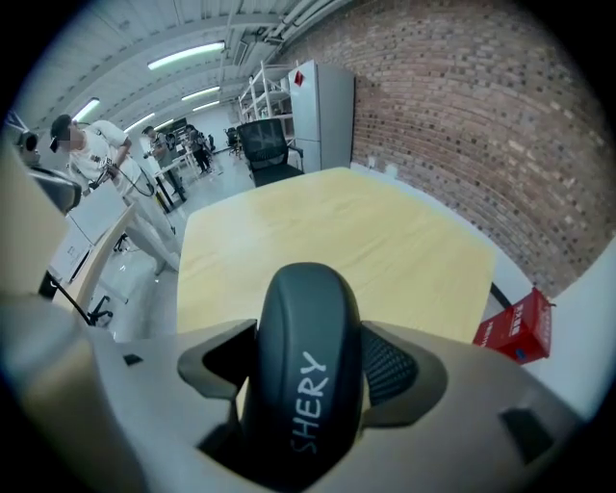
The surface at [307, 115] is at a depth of 4 ft.
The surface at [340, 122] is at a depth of 4 ft.
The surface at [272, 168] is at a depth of 5 ft.
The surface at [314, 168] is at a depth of 5 ft.
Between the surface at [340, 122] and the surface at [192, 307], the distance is 6 ft.
